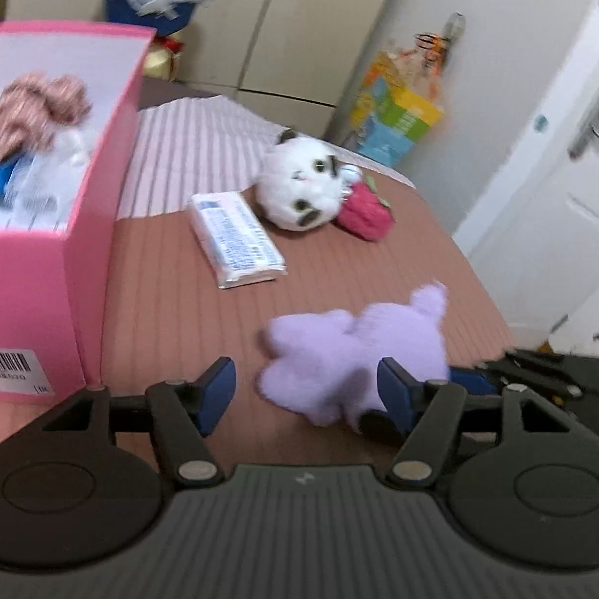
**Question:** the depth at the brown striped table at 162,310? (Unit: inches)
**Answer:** roughly 7.8 inches

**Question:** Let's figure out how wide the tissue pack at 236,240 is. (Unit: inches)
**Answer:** roughly 1.7 inches

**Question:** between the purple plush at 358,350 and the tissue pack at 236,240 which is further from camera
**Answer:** the tissue pack

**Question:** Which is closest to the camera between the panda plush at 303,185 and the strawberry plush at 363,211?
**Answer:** the panda plush

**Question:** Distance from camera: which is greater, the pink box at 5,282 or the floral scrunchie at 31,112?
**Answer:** the floral scrunchie

